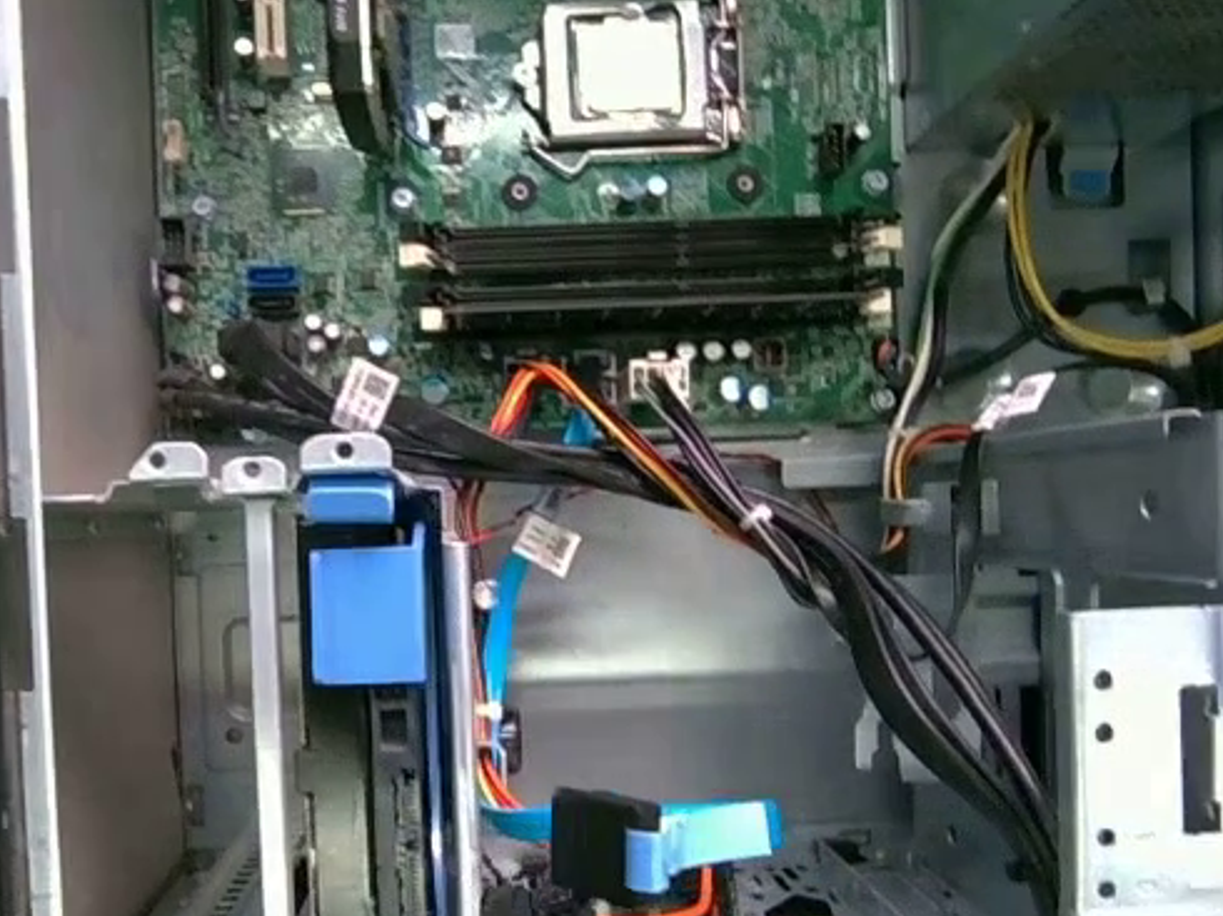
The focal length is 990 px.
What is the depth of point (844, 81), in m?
0.326
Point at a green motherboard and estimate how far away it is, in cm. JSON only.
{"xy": [585, 136], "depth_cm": 32.3}
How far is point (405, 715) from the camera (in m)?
0.198
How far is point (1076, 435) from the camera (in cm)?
22.7
